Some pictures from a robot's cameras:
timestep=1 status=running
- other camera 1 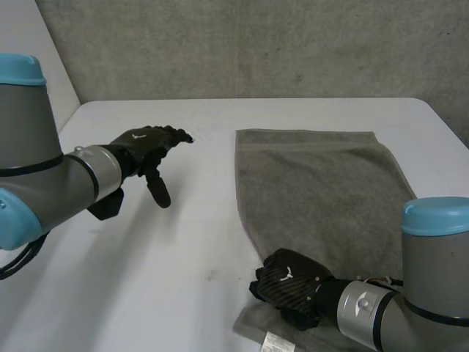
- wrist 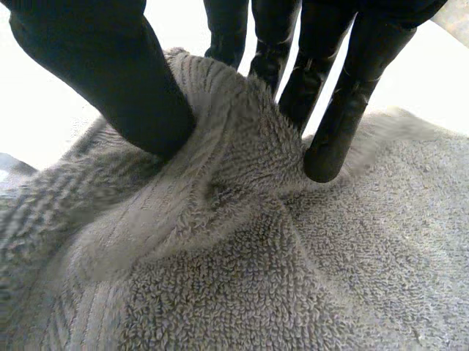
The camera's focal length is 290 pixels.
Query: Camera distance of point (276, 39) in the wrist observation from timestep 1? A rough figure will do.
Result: about 13 centimeters
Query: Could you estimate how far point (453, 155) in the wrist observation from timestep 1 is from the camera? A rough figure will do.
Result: about 24 centimeters
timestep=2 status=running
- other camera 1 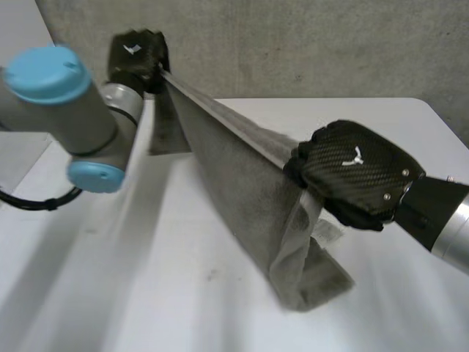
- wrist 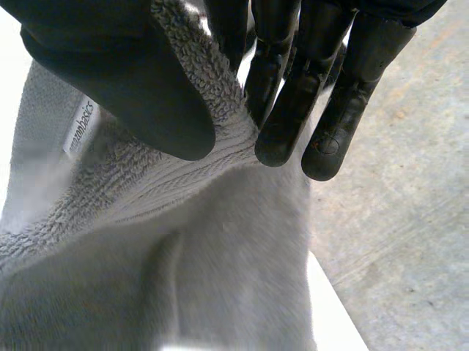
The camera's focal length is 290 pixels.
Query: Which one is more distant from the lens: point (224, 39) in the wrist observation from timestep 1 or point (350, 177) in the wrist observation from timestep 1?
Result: point (350, 177) in the wrist observation from timestep 1
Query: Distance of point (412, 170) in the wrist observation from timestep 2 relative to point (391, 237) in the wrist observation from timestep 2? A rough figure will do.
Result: about 17 centimeters
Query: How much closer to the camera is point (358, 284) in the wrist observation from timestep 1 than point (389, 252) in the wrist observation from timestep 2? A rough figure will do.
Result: 53 centimeters
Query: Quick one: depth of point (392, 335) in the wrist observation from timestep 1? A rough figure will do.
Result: about 12 centimeters
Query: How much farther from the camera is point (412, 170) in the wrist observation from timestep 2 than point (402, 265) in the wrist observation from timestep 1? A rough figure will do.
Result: 54 centimeters
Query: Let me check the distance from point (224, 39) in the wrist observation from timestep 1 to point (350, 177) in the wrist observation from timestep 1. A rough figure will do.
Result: about 11 centimeters
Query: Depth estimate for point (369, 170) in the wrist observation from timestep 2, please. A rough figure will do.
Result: about 76 centimeters
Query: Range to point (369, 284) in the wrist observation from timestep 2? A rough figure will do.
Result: about 67 centimeters
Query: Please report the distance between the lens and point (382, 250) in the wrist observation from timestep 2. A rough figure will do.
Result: about 68 centimeters
